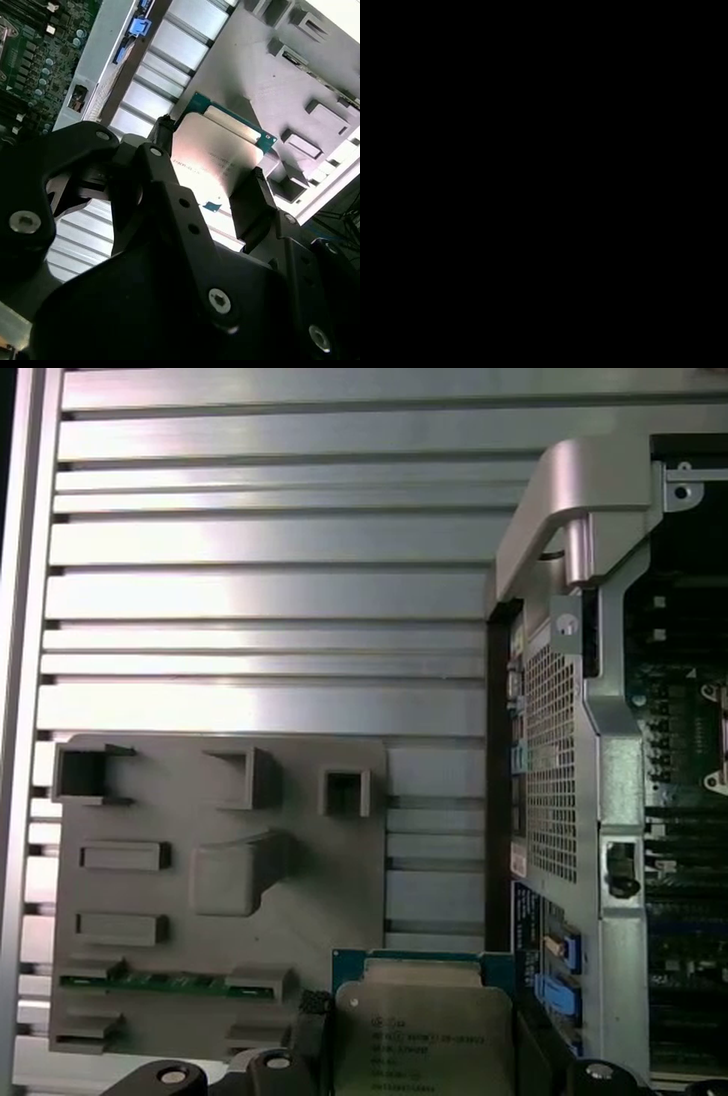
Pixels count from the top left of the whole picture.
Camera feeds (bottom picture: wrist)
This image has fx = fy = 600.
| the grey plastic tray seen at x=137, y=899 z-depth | 38.5 centimeters. |
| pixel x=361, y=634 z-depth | 40.7 centimeters. |
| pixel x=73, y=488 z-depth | 42.8 centimeters. |
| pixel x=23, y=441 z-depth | 43.1 centimeters. |
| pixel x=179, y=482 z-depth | 42.5 centimeters. |
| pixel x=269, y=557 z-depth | 41.5 centimeters. |
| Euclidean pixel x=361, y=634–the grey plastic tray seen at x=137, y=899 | 23.1 centimeters. |
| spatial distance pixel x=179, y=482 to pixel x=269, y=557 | 8.8 centimeters. |
